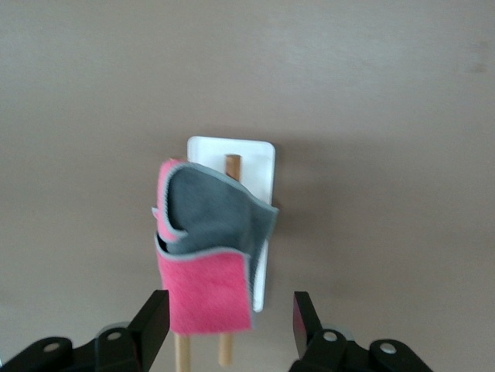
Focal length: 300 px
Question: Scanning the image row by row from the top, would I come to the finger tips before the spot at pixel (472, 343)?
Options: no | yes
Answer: yes

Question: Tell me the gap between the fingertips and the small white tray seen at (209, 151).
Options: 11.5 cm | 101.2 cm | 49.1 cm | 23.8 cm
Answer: 23.8 cm

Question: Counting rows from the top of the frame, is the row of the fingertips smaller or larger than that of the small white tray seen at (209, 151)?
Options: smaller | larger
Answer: larger

